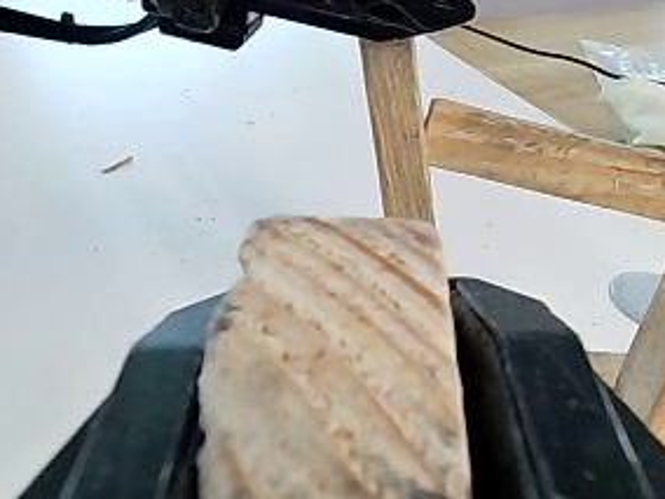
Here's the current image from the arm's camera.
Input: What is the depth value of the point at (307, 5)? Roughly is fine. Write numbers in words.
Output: Twenty-three centimetres
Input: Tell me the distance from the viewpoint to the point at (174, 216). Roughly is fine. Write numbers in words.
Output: Forty-six centimetres
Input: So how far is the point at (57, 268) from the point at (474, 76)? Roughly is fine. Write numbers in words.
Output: Forty-five centimetres
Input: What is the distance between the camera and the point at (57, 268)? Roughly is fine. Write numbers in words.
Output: Forty-one centimetres
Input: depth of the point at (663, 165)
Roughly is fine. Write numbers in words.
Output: Twenty centimetres
